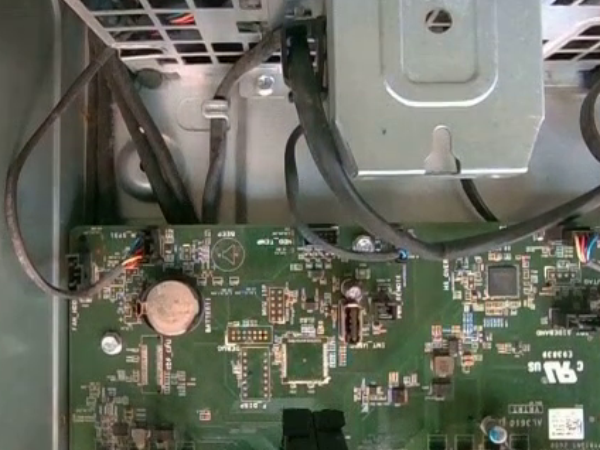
Find the depth of the grey metal drive cage at (440, 13). Report lengths in centimeters. Return JSON. -> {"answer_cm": 13.1}
Camera-to-spot at pixel (480, 169) range (centimeters)? Return JSON. -> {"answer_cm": 13.0}
Along the viewing direction, how far away is the spot at pixel (355, 282) (centimeters)? Return JSON. -> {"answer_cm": 20.9}
How far back is the spot at pixel (409, 381) relative to the spot at pixel (391, 140), as seen by the camera (centimeters)? Return JSON. -> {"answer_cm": 8.0}
